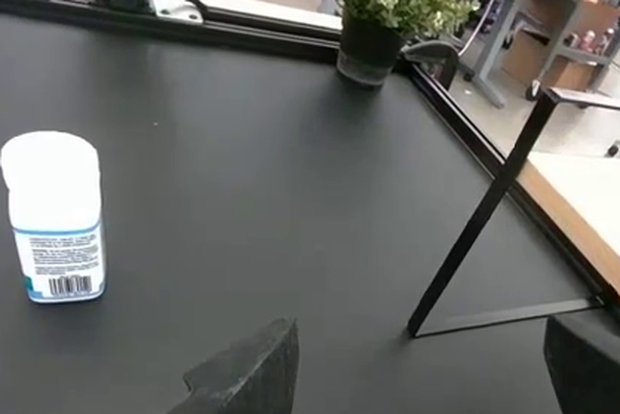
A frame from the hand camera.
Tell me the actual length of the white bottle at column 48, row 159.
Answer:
3.6 inches
